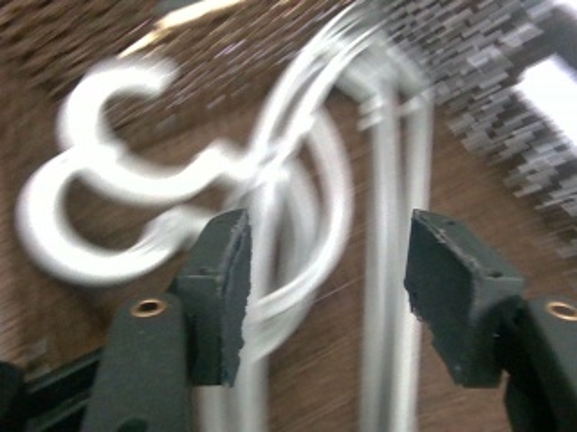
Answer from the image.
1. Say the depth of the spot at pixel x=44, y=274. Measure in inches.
6.3 inches.
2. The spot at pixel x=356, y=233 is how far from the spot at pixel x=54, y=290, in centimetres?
~17.3 centimetres
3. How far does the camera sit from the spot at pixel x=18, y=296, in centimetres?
13.9 centimetres.
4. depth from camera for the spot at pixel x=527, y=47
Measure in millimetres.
Roughly 201 millimetres.
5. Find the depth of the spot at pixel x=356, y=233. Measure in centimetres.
26.0 centimetres or so.
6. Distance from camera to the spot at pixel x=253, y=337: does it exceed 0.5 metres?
No
